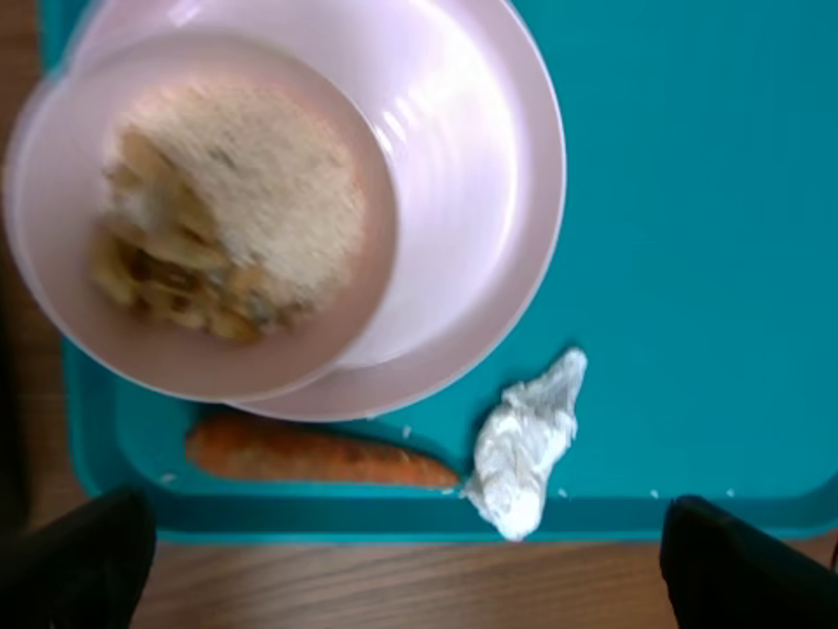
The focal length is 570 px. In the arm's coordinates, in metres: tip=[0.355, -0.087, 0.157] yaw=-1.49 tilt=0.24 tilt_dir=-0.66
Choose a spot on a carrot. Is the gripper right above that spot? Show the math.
Carrot: at (247, 448)
Going straight down, the gripper lands at: (356, 326)
Offset right in the picture ≈ -0.044 m
Offset up in the picture ≈ -0.058 m
Picture right, in the arm's axes = (cos(yaw), sin(yaw)) = (cos(-1.49), sin(-1.49)) = (0.081, -0.997)
Picture up, in the arm's axes = (-sin(yaw), cos(yaw)) = (0.997, 0.081)
Move = offset right * picture right + offset up * picture up = -0.044 * (0.081, -0.997) + (-0.058) * (0.997, 0.081) = (-0.061, 0.039) m
Target = tip + move = (0.355, -0.087) + (-0.061, 0.039) = (0.294, -0.048) m
Length of the move = sqrt((-0.061)^2 + 0.039^2) = 0.072 m
Lined up (within 0.02 m)? 0.072 >= 0.02, so no
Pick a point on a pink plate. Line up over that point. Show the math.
Pink plate: at (433, 63)
Going straight down, the gripper lands at: (356, 326)
Offset right in the picture ≈ 0.034 m
Offset up in the picture ≈ 0.092 m
Picture right, in the arm's axes = (cos(yaw), sin(yaw)) = (cos(-1.49), sin(-1.49)) = (0.081, -0.997)
Picture up, in the arm's axes = (-sin(yaw), cos(yaw)) = (0.997, 0.081)
Move = offset right * picture right + offset up * picture up = 0.034 * (0.081, -0.997) + 0.092 * (0.997, 0.081) = (0.094, -0.026) m
Target = tip + move = (0.355, -0.087) + (0.094, -0.026) = (0.449, -0.113) m
Length of the move = sqrt(0.094^2 + (-0.026)^2) = 0.098 m
Lined up to begin with (within 0.02 m)? 0.098 >= 0.02, so no
